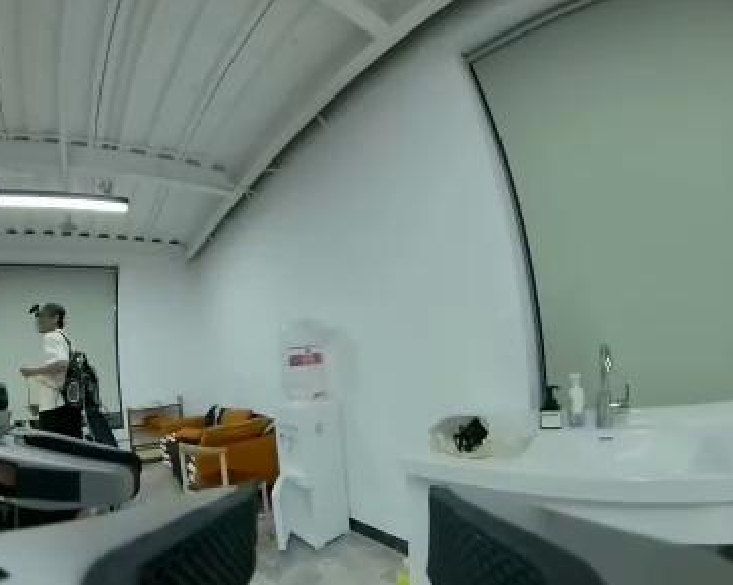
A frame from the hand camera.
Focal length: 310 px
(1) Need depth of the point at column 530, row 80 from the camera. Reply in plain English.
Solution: Roughly 1.25 meters from the viewpoint.
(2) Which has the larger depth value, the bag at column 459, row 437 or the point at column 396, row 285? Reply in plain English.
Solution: It would be the point at column 396, row 285.
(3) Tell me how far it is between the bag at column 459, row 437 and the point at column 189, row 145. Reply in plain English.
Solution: Roughly 2.86 meters in a straight line.
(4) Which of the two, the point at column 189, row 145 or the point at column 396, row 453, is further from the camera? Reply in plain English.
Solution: I think the point at column 189, row 145.
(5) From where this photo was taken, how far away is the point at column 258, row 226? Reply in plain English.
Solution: 2.71 meters from the camera.
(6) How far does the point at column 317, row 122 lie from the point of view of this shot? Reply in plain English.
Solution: 2.17 meters, roughly.
